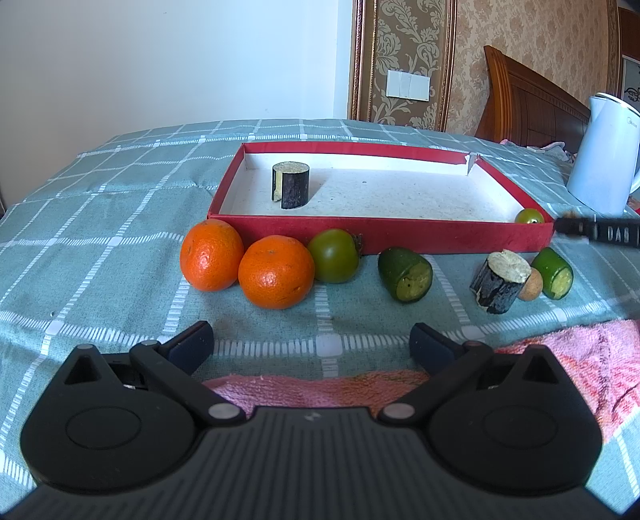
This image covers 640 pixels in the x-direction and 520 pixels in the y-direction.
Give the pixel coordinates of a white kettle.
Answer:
(604, 154)

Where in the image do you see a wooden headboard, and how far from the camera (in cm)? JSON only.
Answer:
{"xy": [528, 96], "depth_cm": 93.8}

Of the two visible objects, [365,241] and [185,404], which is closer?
[185,404]

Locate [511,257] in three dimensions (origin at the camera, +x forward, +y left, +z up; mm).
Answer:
(174, -138, -3)

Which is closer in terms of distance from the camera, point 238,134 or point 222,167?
point 222,167

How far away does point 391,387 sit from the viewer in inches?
4.61

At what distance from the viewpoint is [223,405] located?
6.3 cm

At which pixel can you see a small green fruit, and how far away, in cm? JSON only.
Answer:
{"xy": [529, 216], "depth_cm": 22.9}

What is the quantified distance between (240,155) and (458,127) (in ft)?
3.472

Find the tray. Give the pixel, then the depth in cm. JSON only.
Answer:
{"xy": [376, 234], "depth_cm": 20.8}

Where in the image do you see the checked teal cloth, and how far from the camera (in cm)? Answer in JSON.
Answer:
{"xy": [100, 224], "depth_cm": 24.4}

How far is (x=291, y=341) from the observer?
153 millimetres

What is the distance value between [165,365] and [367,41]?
913 mm

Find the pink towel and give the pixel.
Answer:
[568, 360]

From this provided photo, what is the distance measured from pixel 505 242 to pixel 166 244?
0.283 metres

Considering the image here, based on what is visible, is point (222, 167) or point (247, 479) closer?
point (247, 479)

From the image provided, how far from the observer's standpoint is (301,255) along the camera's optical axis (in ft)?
0.541

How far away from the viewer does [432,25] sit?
71.0 cm

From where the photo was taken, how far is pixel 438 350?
106 millimetres

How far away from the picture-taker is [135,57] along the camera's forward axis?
1.951 feet

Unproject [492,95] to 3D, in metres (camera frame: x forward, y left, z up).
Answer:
(0.914, -0.723, 0.635)

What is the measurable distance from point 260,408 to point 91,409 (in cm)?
4.2

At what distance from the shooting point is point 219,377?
123 millimetres
